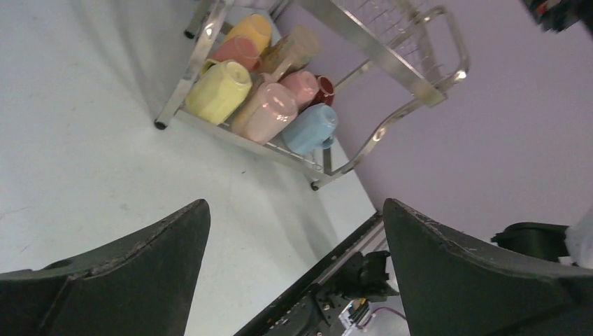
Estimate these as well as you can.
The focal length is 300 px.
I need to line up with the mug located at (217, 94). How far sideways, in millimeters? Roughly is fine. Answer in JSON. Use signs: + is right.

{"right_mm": -133}

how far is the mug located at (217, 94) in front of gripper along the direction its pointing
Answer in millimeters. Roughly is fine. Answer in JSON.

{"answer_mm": 337}

